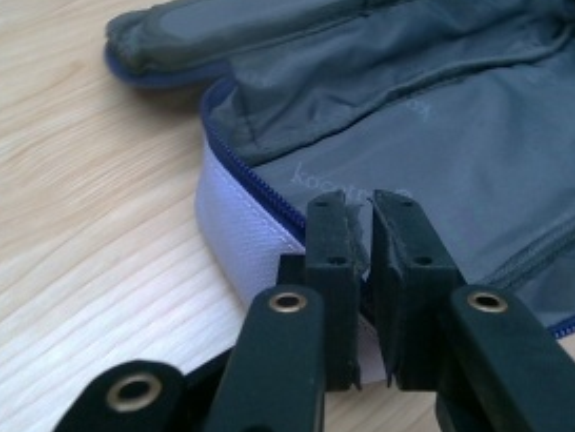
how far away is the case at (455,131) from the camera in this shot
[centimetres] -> approximately 19 centimetres
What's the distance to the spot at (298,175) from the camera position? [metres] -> approximately 0.18 metres
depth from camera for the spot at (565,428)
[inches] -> approximately 2 inches
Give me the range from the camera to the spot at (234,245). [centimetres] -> approximately 13 centimetres
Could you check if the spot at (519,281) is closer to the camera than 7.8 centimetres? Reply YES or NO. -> NO
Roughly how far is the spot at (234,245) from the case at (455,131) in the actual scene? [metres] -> approximately 0.12 metres
